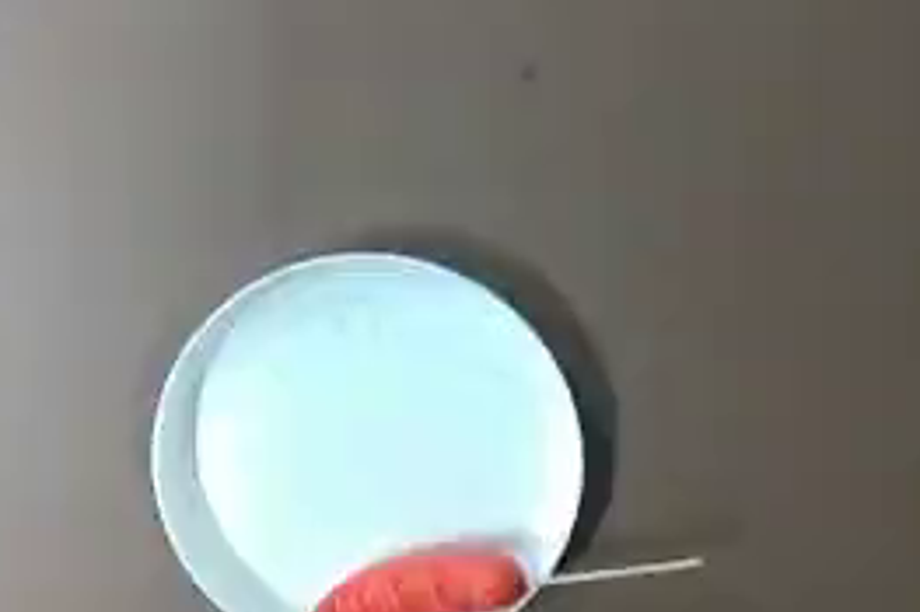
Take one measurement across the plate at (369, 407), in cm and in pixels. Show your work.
Physical size ≈ 18.3 cm
Edge pixels: (158, 509), (564, 378)
Apparent size = sqrt((564 - 158)^2 + (509 - 378)^2) = 427 px
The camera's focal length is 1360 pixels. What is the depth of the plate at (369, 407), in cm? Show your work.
Depth = focal length * physical size / apparent size = 1360 * 18.3 / 427 = 58.3 cm
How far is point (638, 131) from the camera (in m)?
0.57
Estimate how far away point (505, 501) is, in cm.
59.0
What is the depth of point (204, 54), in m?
0.57
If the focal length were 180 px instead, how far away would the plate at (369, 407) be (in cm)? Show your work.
Depth = focal length * physical size / apparent size = 180 * 18.3 / 427 = 7.7 cm
